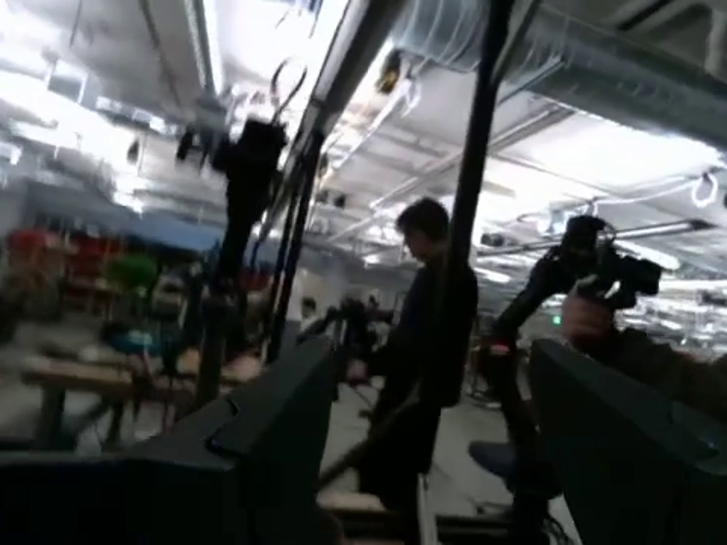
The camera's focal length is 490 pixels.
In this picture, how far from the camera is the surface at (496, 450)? Approx. 3.37 m.
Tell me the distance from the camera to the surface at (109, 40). Approx. 4.37 m.
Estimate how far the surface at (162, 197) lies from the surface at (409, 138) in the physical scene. Approx. 2.83 m.
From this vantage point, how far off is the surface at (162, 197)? Approx. 5.58 m.
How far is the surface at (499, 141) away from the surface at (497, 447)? Approx. 2.51 m.
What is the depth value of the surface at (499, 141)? Approx. 4.18 m.
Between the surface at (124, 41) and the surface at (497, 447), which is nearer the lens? The surface at (497, 447).
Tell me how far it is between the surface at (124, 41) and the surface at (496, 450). Approx. 4.49 m.
